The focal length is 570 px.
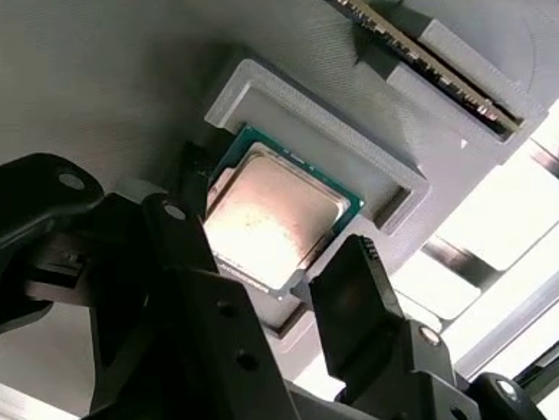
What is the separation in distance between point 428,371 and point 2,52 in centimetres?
12.2

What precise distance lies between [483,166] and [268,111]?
2.52 inches

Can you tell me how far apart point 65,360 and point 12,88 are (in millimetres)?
89

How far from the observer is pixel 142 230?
105 millimetres

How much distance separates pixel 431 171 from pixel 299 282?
0.155 feet

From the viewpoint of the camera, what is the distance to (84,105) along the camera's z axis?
14.4 centimetres

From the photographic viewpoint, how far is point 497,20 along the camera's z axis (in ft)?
0.47

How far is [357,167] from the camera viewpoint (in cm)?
14.7

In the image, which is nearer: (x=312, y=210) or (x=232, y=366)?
(x=232, y=366)

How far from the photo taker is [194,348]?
77mm

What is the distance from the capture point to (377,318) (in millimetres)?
127

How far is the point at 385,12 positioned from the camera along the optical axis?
0.463ft

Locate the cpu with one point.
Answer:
(278,206)

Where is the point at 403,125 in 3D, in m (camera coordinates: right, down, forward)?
(0.032, -0.022, 0.154)

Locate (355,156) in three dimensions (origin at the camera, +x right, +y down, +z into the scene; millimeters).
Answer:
(19, -13, 145)

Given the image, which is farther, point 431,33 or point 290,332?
point 290,332

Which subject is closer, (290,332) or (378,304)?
(378,304)

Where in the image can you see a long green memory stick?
(391,23)

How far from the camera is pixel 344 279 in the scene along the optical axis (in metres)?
0.14
